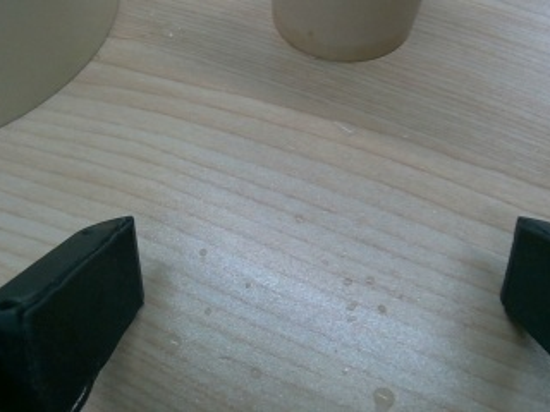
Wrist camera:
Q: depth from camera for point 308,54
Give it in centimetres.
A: 13.7 cm
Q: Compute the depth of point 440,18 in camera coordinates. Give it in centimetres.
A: 14.3 cm
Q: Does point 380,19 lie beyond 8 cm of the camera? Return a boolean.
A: True
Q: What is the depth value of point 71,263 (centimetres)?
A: 6.5 cm
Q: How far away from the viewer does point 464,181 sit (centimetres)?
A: 11.1 cm
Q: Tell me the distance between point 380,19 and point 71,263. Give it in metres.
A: 0.113 m
